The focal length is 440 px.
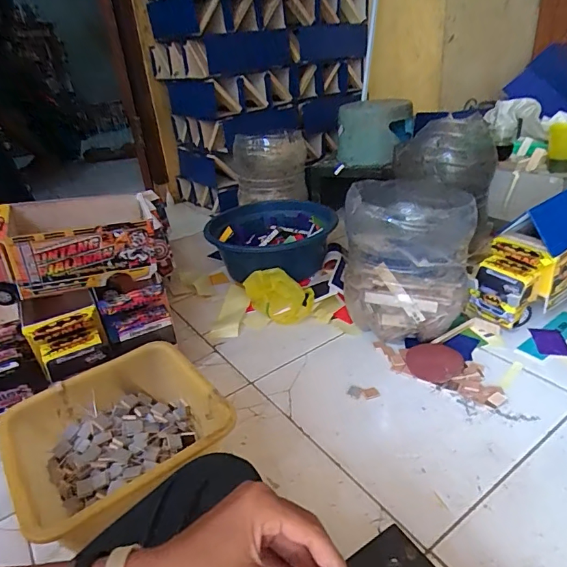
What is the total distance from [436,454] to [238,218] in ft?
2.705

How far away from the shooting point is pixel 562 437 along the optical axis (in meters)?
0.658

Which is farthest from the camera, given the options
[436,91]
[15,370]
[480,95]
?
[480,95]

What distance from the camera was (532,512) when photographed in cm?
56.3

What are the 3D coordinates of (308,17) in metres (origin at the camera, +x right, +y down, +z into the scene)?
(0.088, -0.938, 1.532)

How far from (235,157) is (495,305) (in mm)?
934

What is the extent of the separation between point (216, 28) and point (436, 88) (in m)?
0.741

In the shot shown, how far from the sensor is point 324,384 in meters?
0.794

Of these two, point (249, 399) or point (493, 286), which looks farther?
point (493, 286)

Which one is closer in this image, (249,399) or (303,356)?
(249,399)

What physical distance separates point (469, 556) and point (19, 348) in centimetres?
75.7

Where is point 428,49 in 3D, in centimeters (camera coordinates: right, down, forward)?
(47.9, -77.1, 144.4)

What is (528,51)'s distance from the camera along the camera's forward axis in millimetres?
1656

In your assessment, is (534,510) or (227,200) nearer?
(534,510)

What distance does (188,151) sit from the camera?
1.652m

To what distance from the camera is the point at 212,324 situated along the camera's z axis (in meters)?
0.992

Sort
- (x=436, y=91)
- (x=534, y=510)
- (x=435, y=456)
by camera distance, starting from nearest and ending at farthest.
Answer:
(x=534, y=510)
(x=435, y=456)
(x=436, y=91)

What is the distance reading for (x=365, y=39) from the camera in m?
1.651

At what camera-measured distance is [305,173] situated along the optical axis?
1.350 metres

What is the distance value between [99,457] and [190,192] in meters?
1.335

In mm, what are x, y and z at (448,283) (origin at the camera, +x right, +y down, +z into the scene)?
(309, -1, 822)

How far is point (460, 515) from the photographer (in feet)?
1.868

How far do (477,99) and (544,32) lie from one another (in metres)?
0.402
